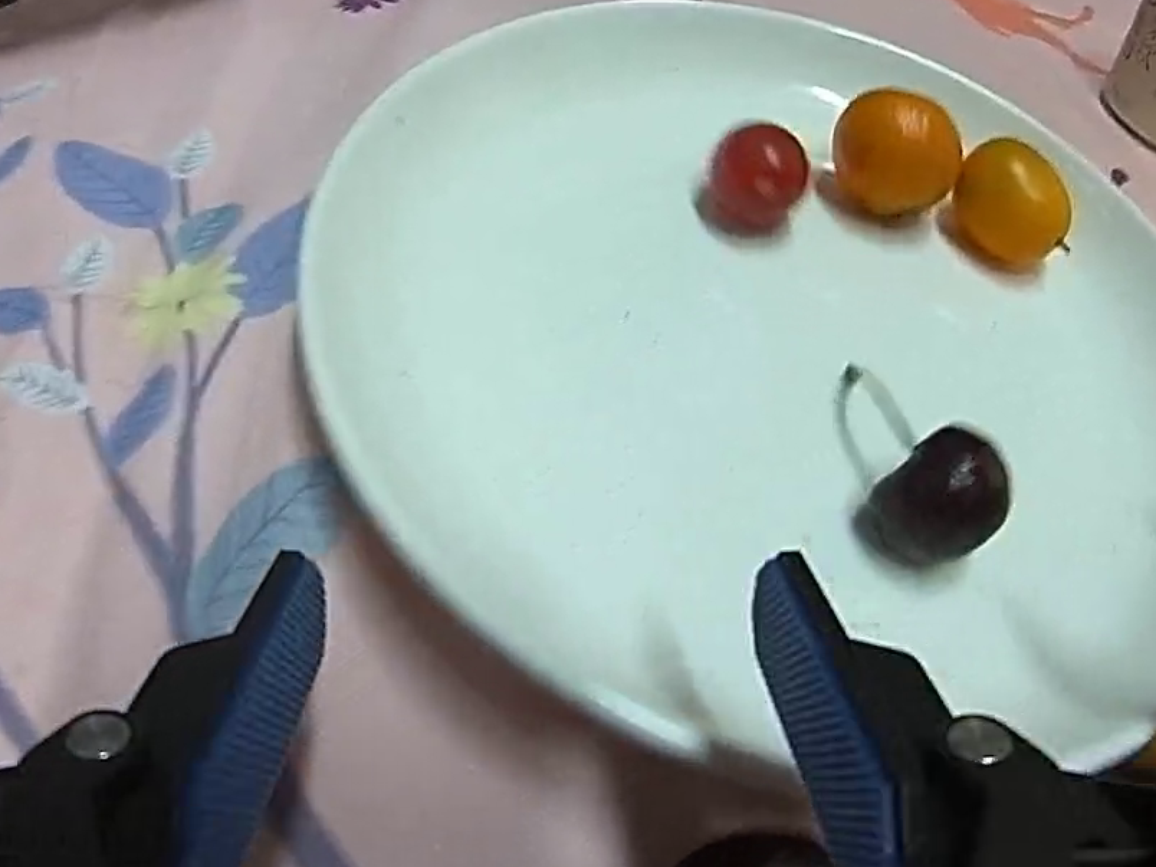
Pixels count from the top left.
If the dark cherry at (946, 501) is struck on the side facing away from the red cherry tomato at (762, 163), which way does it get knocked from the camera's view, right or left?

Left.

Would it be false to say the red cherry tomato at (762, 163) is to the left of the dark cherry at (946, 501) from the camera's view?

No.

